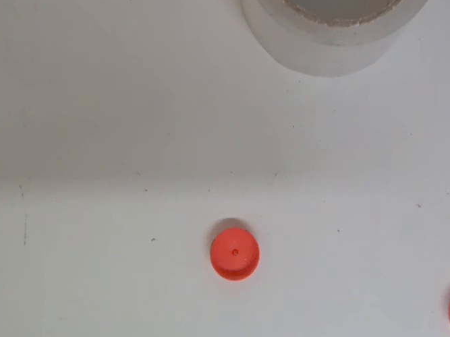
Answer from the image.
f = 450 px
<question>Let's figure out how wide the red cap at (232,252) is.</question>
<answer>27mm.</answer>
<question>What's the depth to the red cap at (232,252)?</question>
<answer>244mm.</answer>
